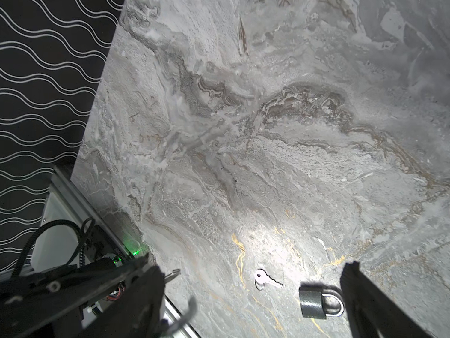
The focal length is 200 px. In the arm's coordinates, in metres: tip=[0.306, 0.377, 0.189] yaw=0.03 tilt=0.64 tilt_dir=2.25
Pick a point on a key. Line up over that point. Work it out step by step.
Key: pixel (261, 277)
Spot straight below the gripper: (307, 209)
Error right in the picture ≈ -0.064 m
Error up in the picture ≈ -0.094 m
Picture right, in the arm's axes = (cos(yaw), sin(yaw)) = (cos(0.03), sin(0.03)) = (1.000, 0.030)
Picture up, in the arm's axes = (-sin(yaw), cos(yaw)) = (-0.030, 1.000)
Move = error right × picture right + error up × picture up = -0.064 × (1.000, 0.030) + (-0.094) × (-0.030, 1.000) = (-0.061, -0.096) m
Goal = tip + move = (0.306, 0.377) + (-0.061, -0.096) = (0.245, 0.281) m
Length of the move = √((-0.061)² + (-0.096)²) = 0.114 m
Already lined up (within 0.02 m)? 0.114 ≥ 0.02, so no
